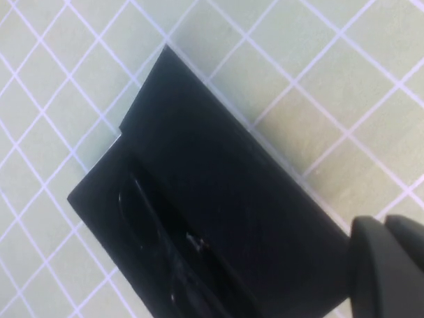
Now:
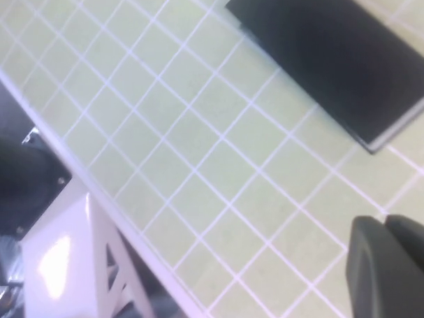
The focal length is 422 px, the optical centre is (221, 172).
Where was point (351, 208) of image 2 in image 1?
out of view
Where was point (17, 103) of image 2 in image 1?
out of view
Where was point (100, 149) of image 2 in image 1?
out of view
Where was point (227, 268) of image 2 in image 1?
out of view
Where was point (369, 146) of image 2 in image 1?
out of view
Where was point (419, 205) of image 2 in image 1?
out of view
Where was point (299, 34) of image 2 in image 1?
[144, 232]
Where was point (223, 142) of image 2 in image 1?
[77, 317]
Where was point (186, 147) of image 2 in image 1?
[41, 313]
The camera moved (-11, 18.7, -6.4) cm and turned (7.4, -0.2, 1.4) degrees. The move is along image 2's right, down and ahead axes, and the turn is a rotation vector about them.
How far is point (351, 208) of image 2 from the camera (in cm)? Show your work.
In image 1: out of view, so can't triangulate
Depth by eye ≈ 34.3 cm
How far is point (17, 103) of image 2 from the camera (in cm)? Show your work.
In image 1: out of view, so can't triangulate
Depth by eye ≈ 51.6 cm
